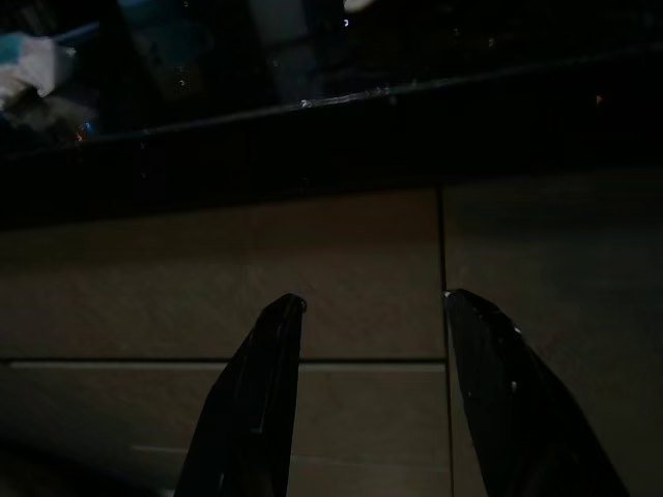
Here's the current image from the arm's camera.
Prompt: In terms of distance to the camera, which is greater: the spot at 620,315 or the spot at 349,416?
Response: The spot at 349,416 sits farther back.

Prompt: Depth of the spot at 73,60 from the viewer? A rough figure will do.
Response: Close to 32 centimeters.

Prompt: Looking at this photo, what's the depth of the spot at 463,383? A rough figure will do.
Response: Somewhere near 10 centimeters.

Prompt: Estimate depth: the spot at 402,178. A rough figure will do.
Response: It's about 20 centimeters away.

Prompt: Nearer to camera: the spot at 320,428, or the spot at 491,78?
Response: The spot at 491,78 is closer.

Prompt: Distance, the spot at 349,416 to the spot at 620,315? A rough figure will do.
Response: Roughly 28 centimeters.

